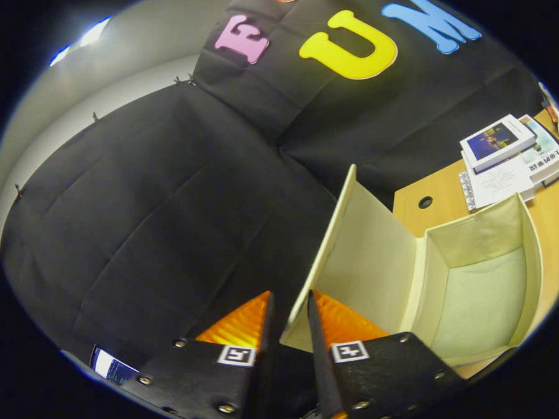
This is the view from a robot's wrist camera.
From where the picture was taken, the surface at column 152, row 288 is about 479 mm away.
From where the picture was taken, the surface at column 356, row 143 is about 764 mm away.
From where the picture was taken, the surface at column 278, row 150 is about 924 mm away.
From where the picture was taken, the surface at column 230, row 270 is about 636 mm away.
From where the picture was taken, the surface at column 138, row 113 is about 621 mm away.
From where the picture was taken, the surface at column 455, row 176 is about 487 mm away.
